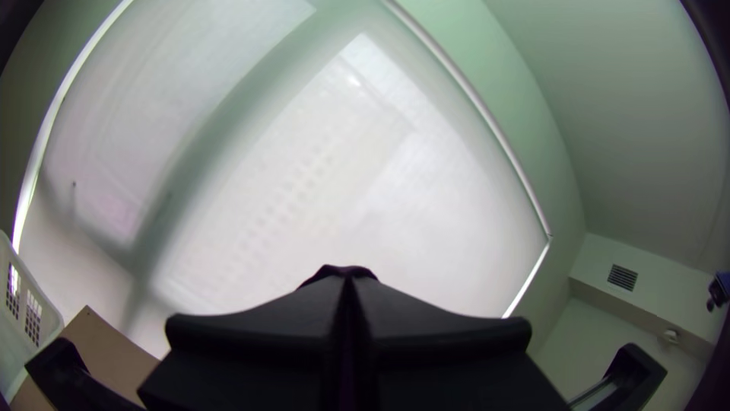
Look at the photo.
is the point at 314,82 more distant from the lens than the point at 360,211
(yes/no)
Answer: no
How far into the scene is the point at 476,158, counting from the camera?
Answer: ~79.3 cm
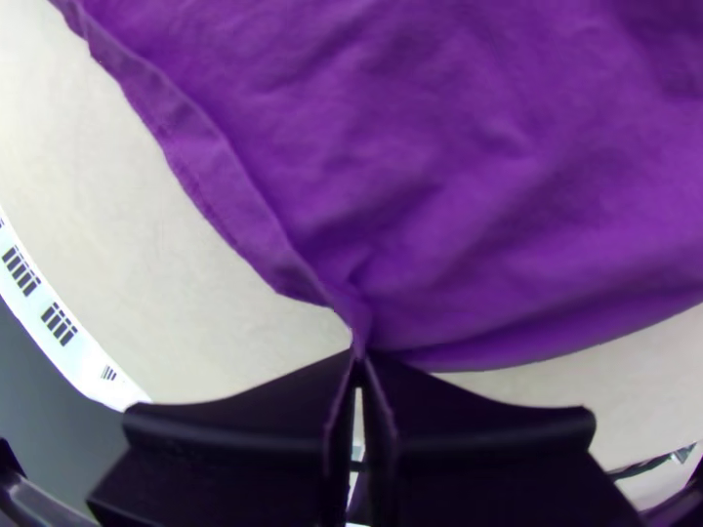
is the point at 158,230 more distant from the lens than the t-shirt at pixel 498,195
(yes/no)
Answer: yes
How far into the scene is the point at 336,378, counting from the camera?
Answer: ~7.4 cm
